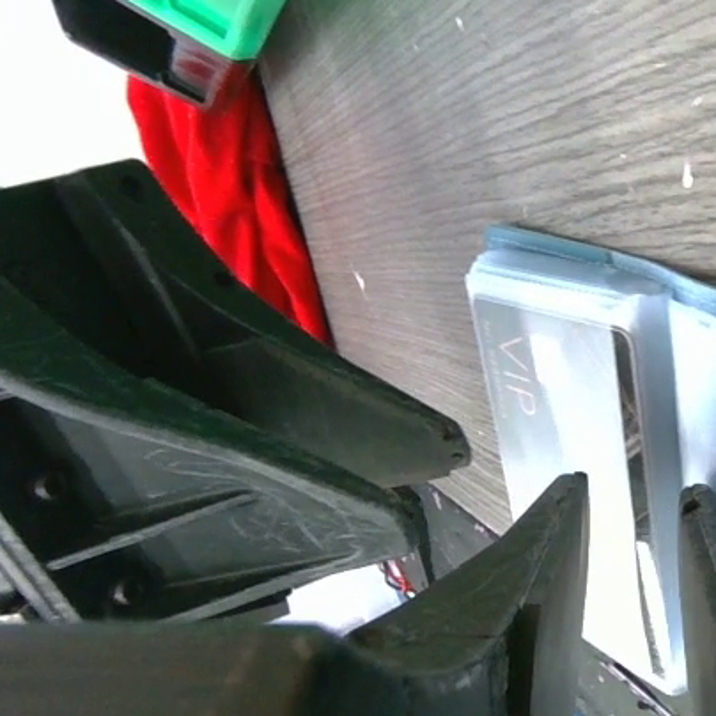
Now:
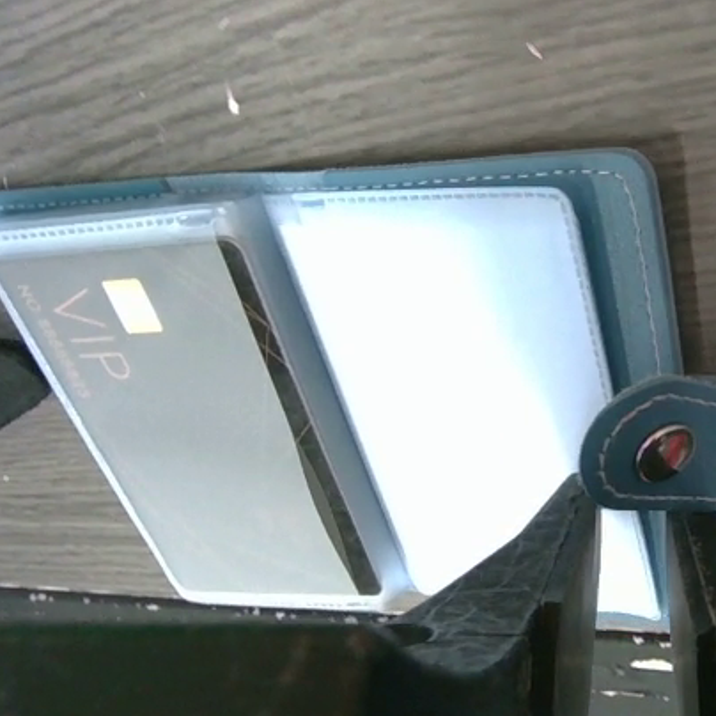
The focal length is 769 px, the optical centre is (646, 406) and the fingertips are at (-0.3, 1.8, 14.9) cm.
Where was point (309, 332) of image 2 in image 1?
[673, 432]
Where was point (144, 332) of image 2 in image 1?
[548, 384]
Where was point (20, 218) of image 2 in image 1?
[510, 258]
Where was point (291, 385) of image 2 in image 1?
[641, 474]
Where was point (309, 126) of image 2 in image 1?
out of view
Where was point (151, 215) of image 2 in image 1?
[578, 290]
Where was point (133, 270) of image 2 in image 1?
[554, 333]
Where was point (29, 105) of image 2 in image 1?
[550, 152]
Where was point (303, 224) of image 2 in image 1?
[691, 337]
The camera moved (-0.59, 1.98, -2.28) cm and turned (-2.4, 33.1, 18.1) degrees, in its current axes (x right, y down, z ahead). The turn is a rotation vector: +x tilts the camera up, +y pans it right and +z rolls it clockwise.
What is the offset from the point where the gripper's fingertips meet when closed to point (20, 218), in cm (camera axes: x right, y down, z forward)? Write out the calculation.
Match in image 1: (510, 258)
Lens distortion: small
Corrected for the turn = (510, 258) rotated by (2.4, -33.1, -18.1) degrees = (-141, 321)
Parallax in x = -141 - 20 = -161 px
Pixels from centre = -141 - 646 = -787 px
Depth = (focal length * move right - pixels from centre * move ahead) / parallax = (769 * (-0.59) - (-787) * (-2.28)) / (-161) = (-453.71 - 1794.36) / (-161) = -2248.07 / (-161) = 14.0 cm
Right of the camera: about -11.6 cm
Down from the camera: about -3.4 cm
Offset = (right, down, depth) - fingertips = (-11.6, -3.4, 14.0) - (-0.3, 1.8, 14.9) = (-11.3, -5.2, -0.9) cm
Would the fingertips close on that exact spot? no
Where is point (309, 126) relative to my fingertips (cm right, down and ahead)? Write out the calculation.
Match in image 1: out of view, so can't triangulate
Depth: about 13.3 cm
Right of the camera = (x - centre x) * depth / focal length = (309 - 646) * 13.3 / 769 = -5.8 cm
Down from the camera = (y - centre y) * depth / focal length = (126 - 406) * 13.3 / 769 = -4.8 cm
Offset = (right, down, depth) - fingertips = (-5.8, -4.8, 13.3) - (-0.3, 1.8, 14.9) = (-5.5, -6.6, -1.6) cm
Would the fingertips close on that exact spot? no
